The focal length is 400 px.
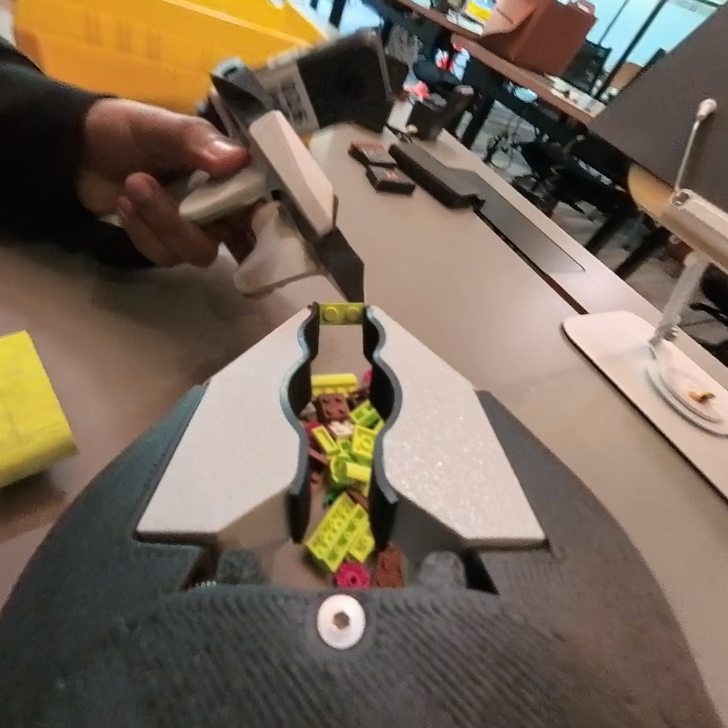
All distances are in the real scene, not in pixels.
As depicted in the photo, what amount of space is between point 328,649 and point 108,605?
0.103 feet

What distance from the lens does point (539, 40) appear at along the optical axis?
73.46 inches

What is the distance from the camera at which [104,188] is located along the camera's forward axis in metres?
0.215

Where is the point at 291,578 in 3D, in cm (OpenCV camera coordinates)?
(-3.2, 9.1, 17.5)

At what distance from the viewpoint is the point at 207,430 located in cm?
8.1

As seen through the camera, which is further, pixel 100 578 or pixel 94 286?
pixel 94 286

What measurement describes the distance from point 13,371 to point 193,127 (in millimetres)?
132

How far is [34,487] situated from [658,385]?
0.468 metres

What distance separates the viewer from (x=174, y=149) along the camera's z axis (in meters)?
0.184

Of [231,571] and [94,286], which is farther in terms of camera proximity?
[94,286]

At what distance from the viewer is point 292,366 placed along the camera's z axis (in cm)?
10.0

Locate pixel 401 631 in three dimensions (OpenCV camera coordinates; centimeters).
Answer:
(0.4, 3.2, 5.1)

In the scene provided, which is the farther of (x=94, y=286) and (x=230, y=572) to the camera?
(x=94, y=286)

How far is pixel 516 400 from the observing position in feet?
1.021

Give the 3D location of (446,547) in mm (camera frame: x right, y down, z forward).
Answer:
(13, 29, 67)

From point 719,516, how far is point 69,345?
1.446 ft

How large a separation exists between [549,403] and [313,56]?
28.9 cm

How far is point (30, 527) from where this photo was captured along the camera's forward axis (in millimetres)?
149

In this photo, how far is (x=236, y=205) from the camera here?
0.162 m

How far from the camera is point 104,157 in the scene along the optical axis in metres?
0.203

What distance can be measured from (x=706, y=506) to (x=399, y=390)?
0.339m
